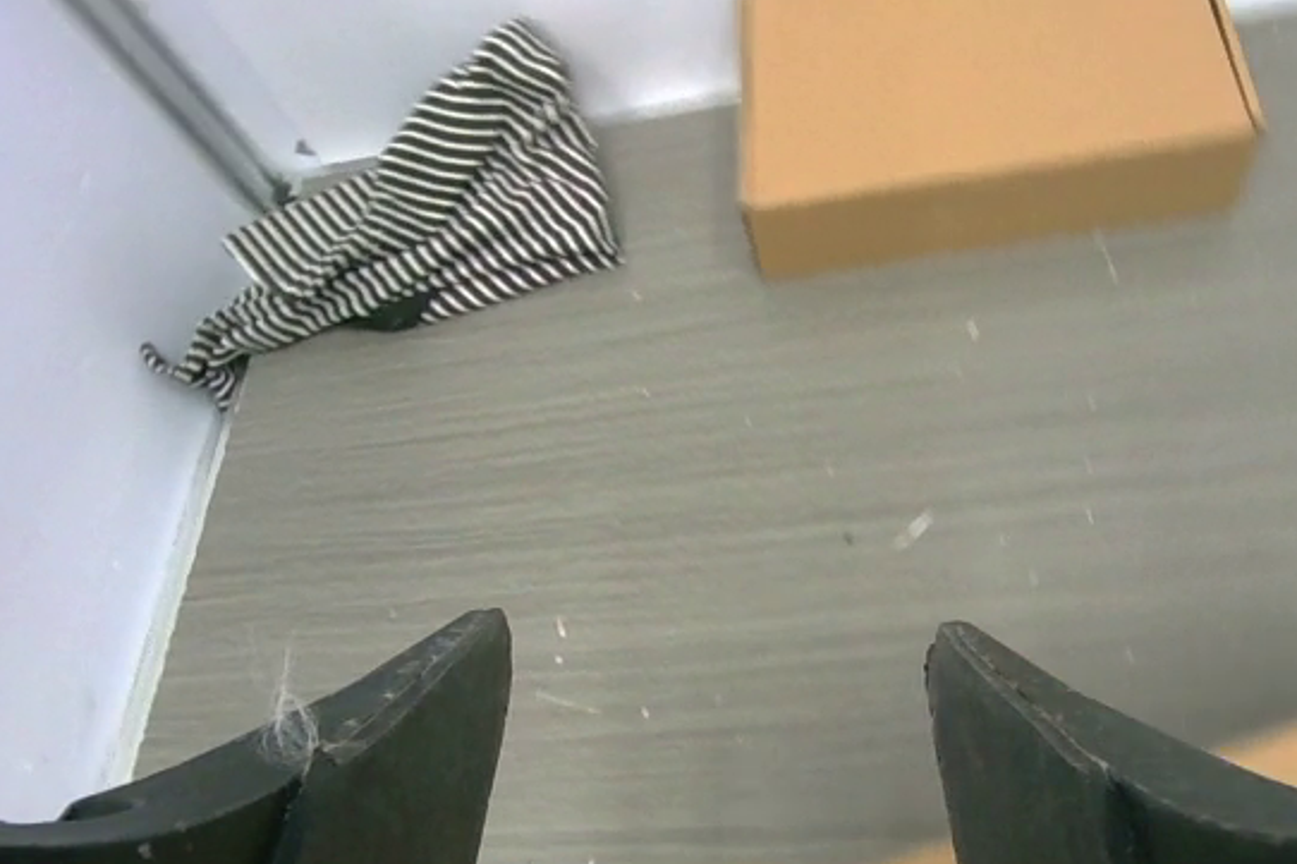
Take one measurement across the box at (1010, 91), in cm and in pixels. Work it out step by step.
Actual size ~ 26.0 cm
Endpoints: (741, 133), (1240, 56)
Apparent size = sqrt((1240 - 741)**2 + (133 - 56)**2) = 505 px
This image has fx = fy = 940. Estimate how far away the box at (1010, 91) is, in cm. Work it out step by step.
Depth = focal length * actual size / apparent size = 940 * 26.0 / 505 = 48.4 cm
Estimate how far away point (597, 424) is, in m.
0.54
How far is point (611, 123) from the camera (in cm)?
64.9
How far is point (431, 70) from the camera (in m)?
0.64
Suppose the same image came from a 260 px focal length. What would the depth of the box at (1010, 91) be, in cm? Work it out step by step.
Depth = focal length * actual size / apparent size = 260 * 26.0 / 505 = 13.4 cm
